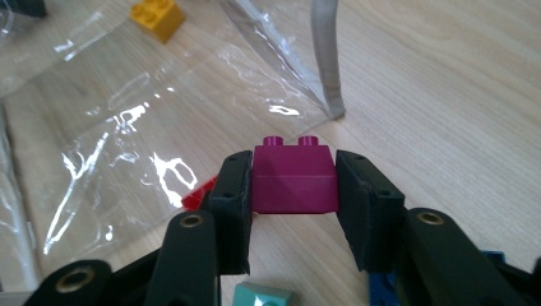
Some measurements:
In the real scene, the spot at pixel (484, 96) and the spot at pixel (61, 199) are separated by 308 mm, point to point.
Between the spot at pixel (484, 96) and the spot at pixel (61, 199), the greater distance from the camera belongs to the spot at pixel (61, 199).
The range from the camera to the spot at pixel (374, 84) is 192 mm.
